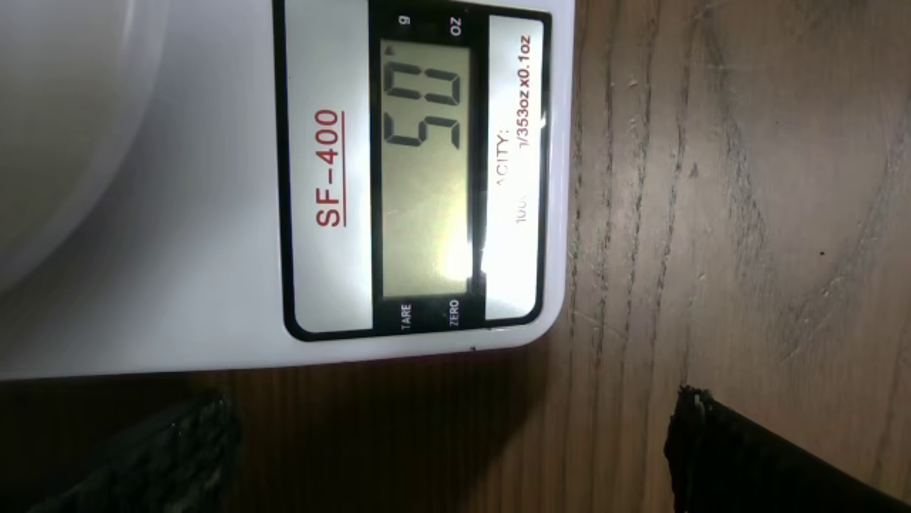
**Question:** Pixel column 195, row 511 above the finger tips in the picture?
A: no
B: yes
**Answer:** A

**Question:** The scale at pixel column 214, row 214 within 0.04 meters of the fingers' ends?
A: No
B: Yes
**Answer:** A

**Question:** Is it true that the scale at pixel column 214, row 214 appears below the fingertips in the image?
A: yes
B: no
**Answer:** B

